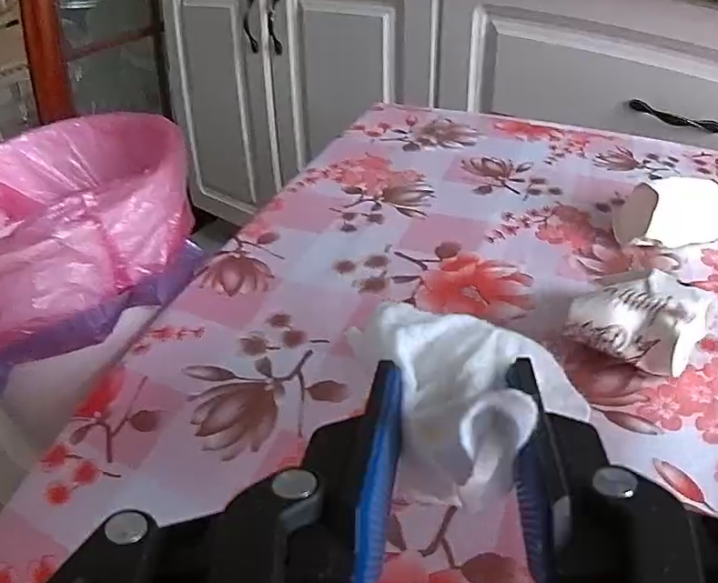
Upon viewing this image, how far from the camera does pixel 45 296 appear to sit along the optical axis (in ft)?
0.984

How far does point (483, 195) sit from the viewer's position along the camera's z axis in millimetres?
448

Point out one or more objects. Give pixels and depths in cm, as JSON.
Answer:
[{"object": "floral table", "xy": [295, 298], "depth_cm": 35.6}, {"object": "pink bag", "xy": [40, 226], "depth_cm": 28.6}, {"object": "crumpled white tissue", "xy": [459, 380], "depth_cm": 11.9}]

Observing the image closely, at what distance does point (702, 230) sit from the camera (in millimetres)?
359

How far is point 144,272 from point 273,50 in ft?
2.593

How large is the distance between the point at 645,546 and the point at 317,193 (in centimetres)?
42.7

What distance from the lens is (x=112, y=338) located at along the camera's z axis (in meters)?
0.336

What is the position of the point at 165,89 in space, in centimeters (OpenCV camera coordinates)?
(-56.8, -55.1, 145.8)

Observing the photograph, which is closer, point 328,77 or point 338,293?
point 338,293

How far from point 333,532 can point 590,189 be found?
44.4cm

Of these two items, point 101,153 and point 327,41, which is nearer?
point 101,153

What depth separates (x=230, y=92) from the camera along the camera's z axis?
1145 mm

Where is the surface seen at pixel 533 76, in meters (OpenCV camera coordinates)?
(0.239, -0.301, 0.718)

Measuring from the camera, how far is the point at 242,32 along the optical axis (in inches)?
40.44

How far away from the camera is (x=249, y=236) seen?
0.415 meters

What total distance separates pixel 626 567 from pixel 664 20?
2.317ft

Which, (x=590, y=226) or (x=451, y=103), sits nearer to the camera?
(x=590, y=226)

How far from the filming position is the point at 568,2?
62.5cm
